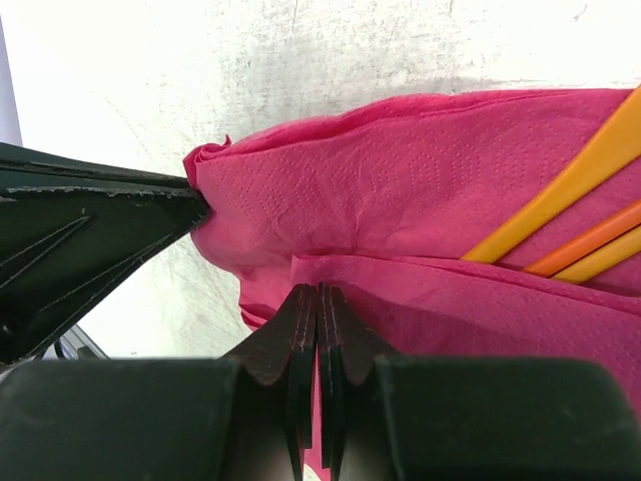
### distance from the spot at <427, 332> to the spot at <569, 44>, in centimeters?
8.8 centimeters

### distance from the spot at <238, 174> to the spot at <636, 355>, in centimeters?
11.6 centimeters

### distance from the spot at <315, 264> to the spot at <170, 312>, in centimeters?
18.7 centimeters

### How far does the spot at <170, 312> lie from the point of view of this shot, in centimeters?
29.1 centimeters

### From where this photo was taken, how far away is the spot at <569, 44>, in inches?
3.8 inches

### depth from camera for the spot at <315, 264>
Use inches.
5.7 inches

